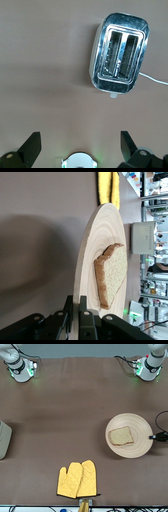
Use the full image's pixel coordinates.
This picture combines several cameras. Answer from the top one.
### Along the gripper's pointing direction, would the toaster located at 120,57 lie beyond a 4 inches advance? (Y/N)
Y

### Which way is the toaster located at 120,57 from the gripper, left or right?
The toaster located at 120,57? right.

